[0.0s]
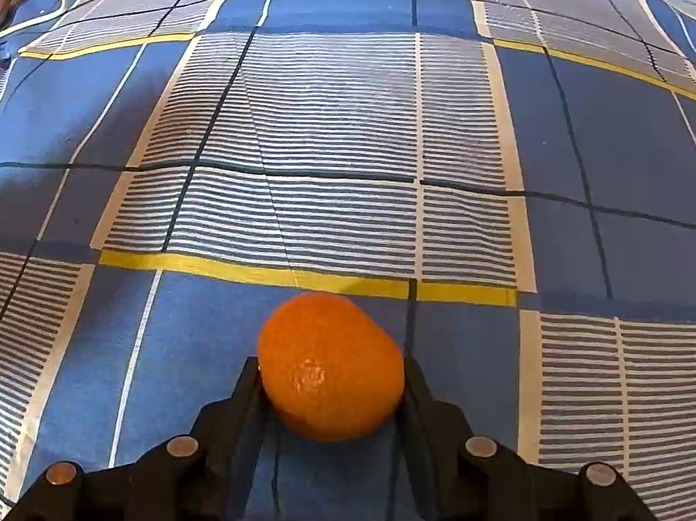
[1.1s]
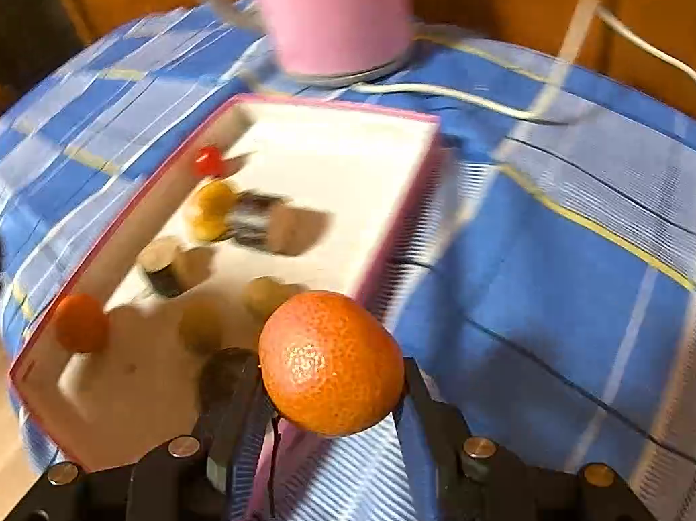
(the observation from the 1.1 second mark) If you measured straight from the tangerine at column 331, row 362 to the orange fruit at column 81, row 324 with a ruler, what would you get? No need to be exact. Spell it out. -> Twenty centimetres.
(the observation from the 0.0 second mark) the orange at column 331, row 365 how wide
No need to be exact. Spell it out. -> Four centimetres.
